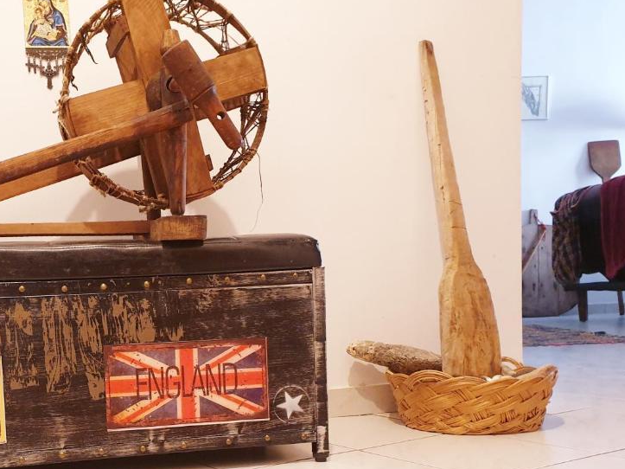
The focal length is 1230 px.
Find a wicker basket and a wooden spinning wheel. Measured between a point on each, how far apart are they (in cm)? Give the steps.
Wicker basket: at (475, 401), depth ≈ 248.8 cm
Wooden spinning wheel: at (111, 132), depth ≈ 214.4 cm
Difference in the image plane ≈ 85.5 cm
Depth difference = 248.8 − 214.4 = 34.4 cm
Distance = √(difference in the image plane² + depth difference²) = √(85.5² + 34.4²) = 92.2 cm
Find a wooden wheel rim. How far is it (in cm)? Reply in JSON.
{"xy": [222, 44], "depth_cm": 235.0}
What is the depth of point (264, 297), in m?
2.270
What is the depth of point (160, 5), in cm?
223.0
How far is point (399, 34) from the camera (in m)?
2.774
